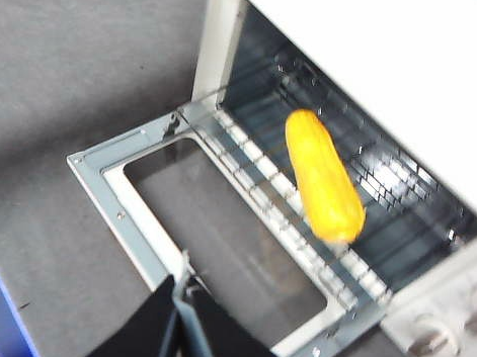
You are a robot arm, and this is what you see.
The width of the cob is 42 millimeters.
